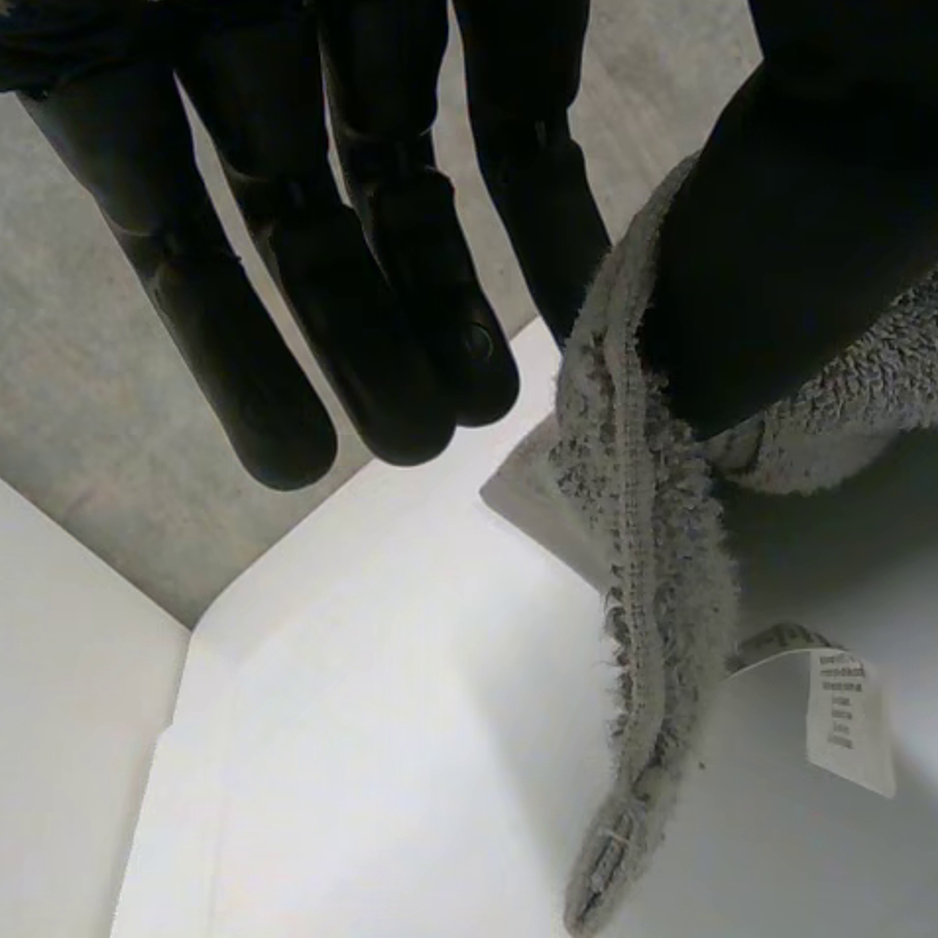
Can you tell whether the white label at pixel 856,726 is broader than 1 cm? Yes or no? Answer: Yes.
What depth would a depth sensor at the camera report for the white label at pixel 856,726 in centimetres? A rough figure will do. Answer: 20
